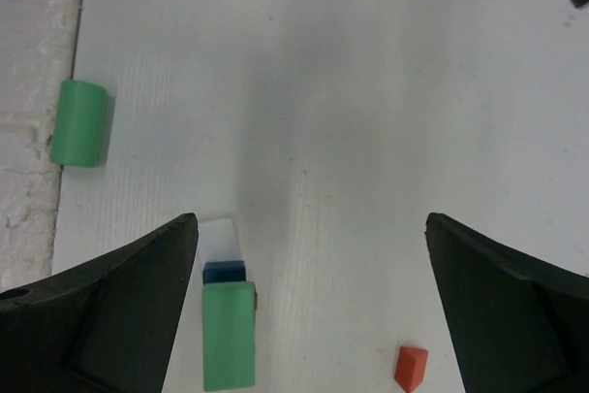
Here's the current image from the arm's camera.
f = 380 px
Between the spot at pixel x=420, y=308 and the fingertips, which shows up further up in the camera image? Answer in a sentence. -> The fingertips are further up in the camera image.
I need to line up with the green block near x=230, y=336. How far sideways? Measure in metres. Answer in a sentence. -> In the left-right direction, the green block near x=230, y=336 is displaced from the claw by 0.049 meters to the left.
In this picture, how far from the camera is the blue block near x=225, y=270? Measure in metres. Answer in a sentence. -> Seen from the camera, the blue block near x=225, y=270 lies at a depth of 0.267 meters.
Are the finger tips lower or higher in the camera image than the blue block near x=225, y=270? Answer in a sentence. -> In the camera image, the finger tips appear higher than the blue block near x=225, y=270.
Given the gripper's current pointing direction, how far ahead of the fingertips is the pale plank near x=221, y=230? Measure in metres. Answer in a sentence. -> In the gripper's forward direction, the gap from the tips to the pale plank near x=221, y=230 measures 0.070 meters.
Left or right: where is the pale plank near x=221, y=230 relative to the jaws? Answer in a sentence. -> The side of the gripper that the pale plank near x=221, y=230 is on is the left.
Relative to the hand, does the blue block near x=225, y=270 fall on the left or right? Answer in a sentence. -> To line up with the blue block near x=225, y=270, the gripper must shift left.
